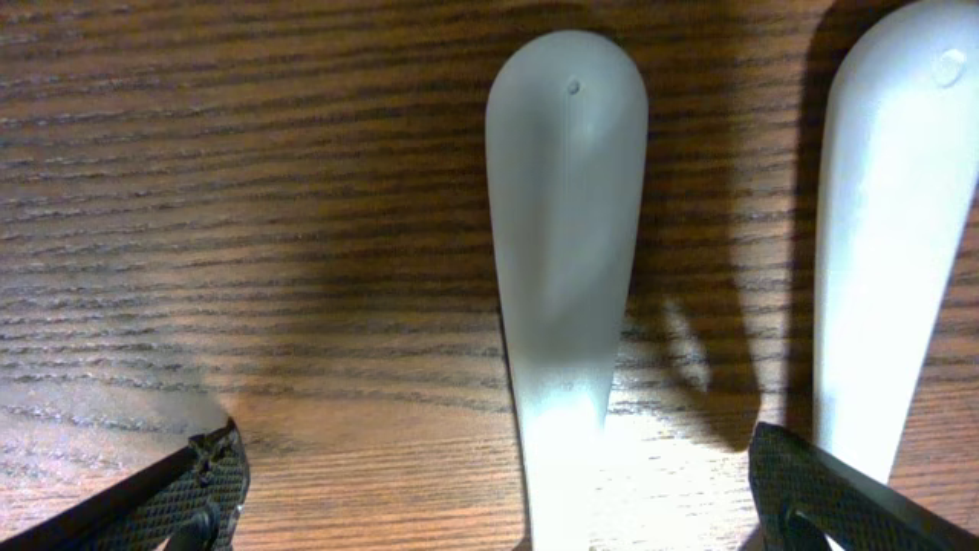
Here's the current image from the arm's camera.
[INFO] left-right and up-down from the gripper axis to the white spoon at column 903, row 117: right: 6 cm, up: 6 cm
